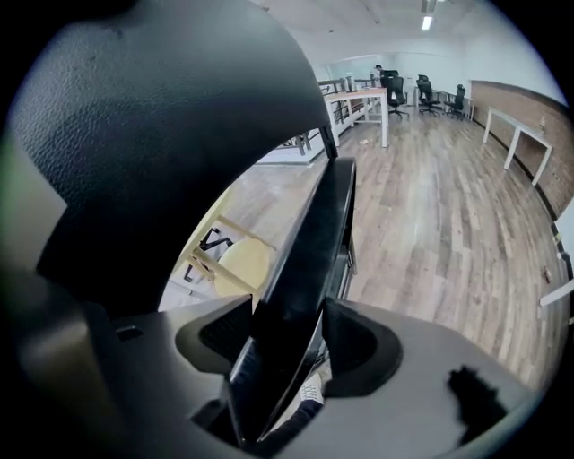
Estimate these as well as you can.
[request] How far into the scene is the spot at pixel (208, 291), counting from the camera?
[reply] 102.9 cm.
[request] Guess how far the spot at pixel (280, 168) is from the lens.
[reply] 186.2 cm.
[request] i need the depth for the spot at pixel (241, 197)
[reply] 174.1 cm.
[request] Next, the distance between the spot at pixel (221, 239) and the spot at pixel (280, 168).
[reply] 128.2 cm.
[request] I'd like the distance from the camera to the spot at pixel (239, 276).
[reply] 66.9 cm.
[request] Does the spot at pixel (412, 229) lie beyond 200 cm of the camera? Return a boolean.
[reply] False
